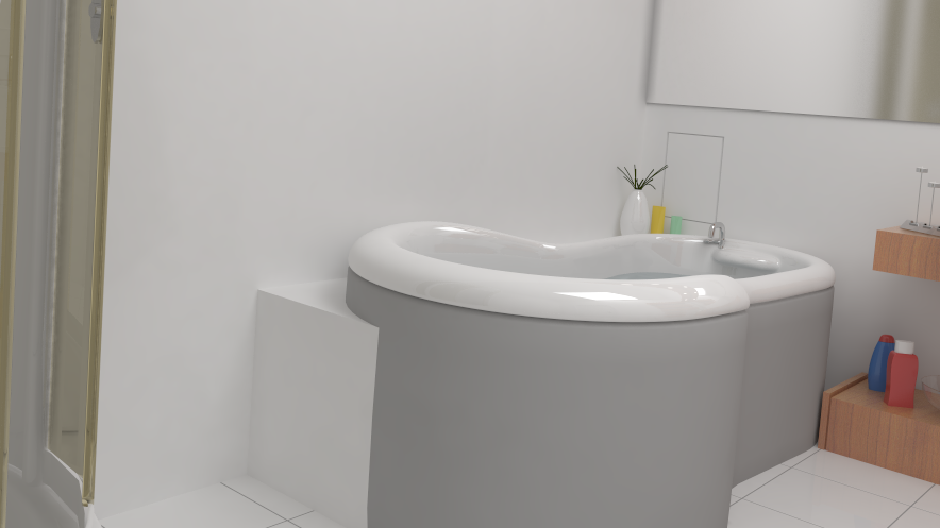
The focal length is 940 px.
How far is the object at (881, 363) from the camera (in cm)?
304.2
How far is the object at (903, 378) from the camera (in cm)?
289.8
